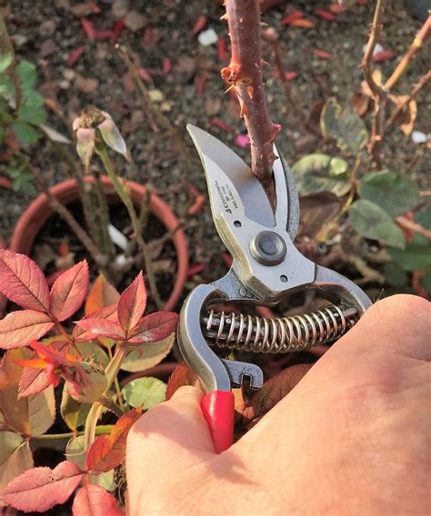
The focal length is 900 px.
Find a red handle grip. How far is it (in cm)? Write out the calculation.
Pixel: (219, 418)
Opposite edges: (216, 391), (223, 451)
Apparent size = sqrt((223 - 216)**2 + (451 - 391)**2) = 60 px
Real size ~ 2.8 cm
Depth = focal length * real size / apparent size = 900 * 2.8 / 60 = 42.0 cm
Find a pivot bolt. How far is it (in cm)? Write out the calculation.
Pixel: (268, 248)
Opposite edges: (254, 237), (283, 259)
Apparent size = sqrt((283 - 254)**2 + (259 - 237)**2) = 36 px
Real size ~ 1.8 cm
Depth = focal length * real size / apparent size = 900 * 1.8 / 36 = 45.0 cm
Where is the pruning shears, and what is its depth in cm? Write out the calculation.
Pixel: (255, 282)
Opposite edges: (225, 449), (274, 149)
Apparent size = sqrt((274 - 225)**2 + (449 - 149)**2) = 304 px
Real size ~ 15.3 cm
Depth = focal length * real size / apparent size = 900 * 15.3 / 304 = 45.3 cm
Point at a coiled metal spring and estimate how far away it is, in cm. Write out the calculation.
Pixel: (277, 330)
Opposite edges: (205, 335), (355, 321)
Apparent size = sqrt((355 - 205)**2 + (335 - 321)**2) = 151 px
Real size ~ 7.3 cm
Depth = focal length * real size / apparent size = 900 * 7.3 / 151 = 43.5 cm
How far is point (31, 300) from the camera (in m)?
0.425
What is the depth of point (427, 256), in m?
0.607
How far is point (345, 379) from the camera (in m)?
0.386
